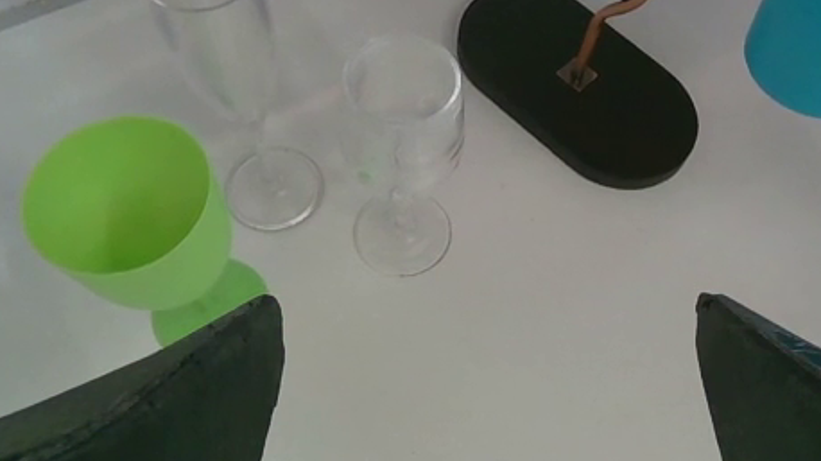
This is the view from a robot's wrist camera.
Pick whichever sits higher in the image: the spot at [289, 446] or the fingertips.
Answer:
the fingertips
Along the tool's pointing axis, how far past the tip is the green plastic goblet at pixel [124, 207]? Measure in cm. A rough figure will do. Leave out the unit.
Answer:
16
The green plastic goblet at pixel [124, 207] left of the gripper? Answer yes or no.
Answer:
yes
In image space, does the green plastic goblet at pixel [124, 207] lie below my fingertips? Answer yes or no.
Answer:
no
